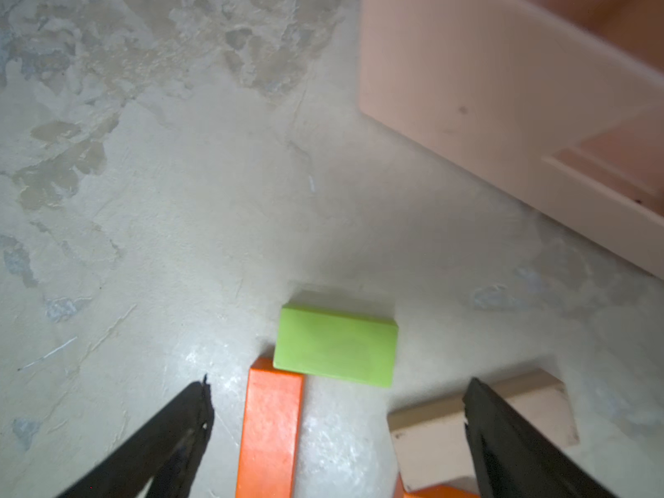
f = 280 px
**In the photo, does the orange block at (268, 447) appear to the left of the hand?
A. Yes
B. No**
A.

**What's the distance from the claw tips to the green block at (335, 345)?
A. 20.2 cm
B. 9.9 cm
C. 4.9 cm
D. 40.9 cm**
C.

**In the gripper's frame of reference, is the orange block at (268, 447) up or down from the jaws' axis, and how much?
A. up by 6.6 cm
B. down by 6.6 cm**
B.

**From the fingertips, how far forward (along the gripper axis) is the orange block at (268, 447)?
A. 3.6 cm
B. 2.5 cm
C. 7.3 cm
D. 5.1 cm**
B.

